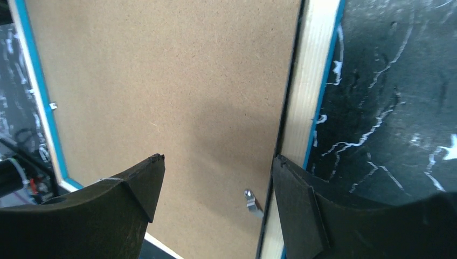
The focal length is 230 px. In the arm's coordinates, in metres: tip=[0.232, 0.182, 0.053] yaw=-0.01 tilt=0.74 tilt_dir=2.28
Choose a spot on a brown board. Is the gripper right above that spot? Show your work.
Brown board: at (165, 69)
Spot straight below the gripper: (239, 143)
Error right in the image ≈ -0.066 m
Error up in the image ≈ 0.050 m
Image right, in the arm's axes = (cos(yaw), sin(yaw)) = (cos(-0.01), sin(-0.01)) = (1.000, -0.010)
Image up, in the arm's axes = (-sin(yaw), cos(yaw)) = (0.010, 1.000)
Move = error right · image right + error up · image up = -0.066 · (1.000, -0.010) + 0.050 · (0.010, 1.000) = (-0.066, 0.051) m
Goal = tip + move = (0.232, 0.182) + (-0.066, 0.051) = (0.166, 0.233) m
Length of the move = √((-0.066)² + 0.051²) = 0.083 m
Lined up (within 0.02 m)? 0.083 ≥ 0.02, so no
